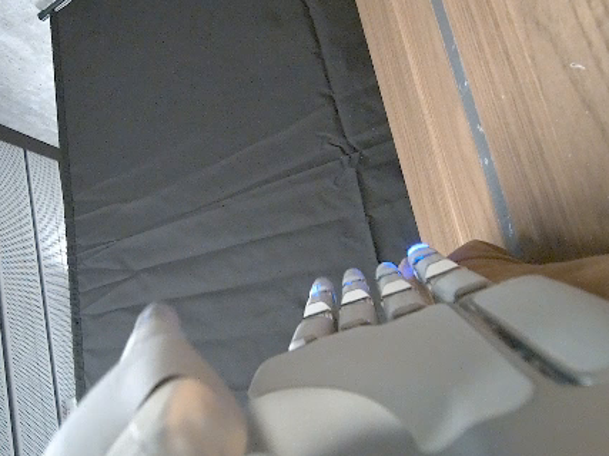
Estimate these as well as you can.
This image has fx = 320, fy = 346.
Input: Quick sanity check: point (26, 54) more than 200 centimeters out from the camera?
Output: No.
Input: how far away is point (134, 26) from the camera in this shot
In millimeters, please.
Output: 866 millimeters.
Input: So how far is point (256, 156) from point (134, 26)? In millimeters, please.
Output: 545 millimeters.
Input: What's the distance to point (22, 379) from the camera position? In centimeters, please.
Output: 120.4 centimeters.
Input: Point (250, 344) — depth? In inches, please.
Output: 25.9 inches.
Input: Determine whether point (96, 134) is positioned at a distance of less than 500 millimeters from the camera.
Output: No.
